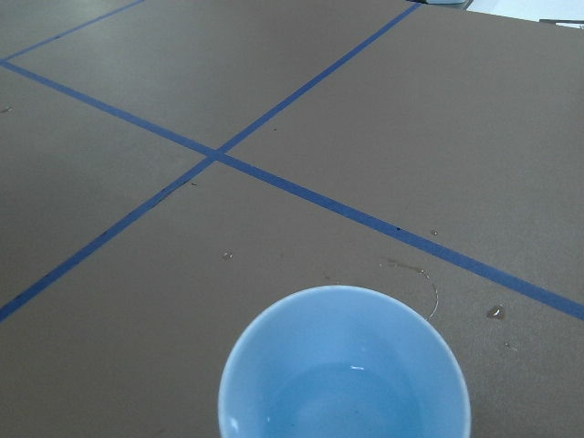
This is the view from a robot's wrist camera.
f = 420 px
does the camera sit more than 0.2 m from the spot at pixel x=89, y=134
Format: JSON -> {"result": true}
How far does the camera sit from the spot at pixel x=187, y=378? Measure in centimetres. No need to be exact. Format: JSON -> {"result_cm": 22}
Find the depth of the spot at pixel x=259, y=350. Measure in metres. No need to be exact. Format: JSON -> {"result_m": 0.16}
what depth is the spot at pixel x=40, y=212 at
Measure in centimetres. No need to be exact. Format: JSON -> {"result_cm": 33}
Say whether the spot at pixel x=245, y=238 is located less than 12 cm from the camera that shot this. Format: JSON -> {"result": false}
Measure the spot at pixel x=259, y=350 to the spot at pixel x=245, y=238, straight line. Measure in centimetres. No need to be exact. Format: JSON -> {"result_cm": 14}
